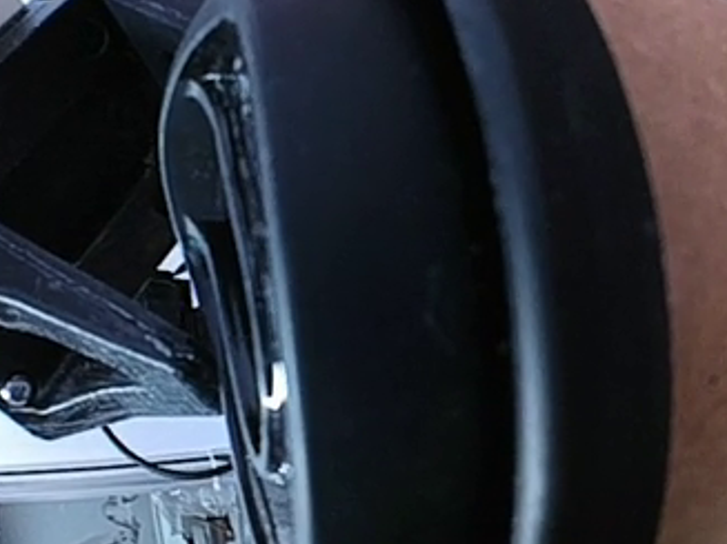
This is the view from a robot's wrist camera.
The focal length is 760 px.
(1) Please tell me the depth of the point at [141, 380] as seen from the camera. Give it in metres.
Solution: 0.121 metres
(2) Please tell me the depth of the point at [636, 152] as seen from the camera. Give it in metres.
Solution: 0.051 metres
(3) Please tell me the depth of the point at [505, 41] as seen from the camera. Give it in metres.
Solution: 0.053 metres
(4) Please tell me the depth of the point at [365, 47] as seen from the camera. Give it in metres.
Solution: 0.058 metres
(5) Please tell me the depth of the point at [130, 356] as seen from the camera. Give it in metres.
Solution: 0.110 metres
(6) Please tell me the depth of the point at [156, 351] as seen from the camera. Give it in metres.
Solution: 0.108 metres
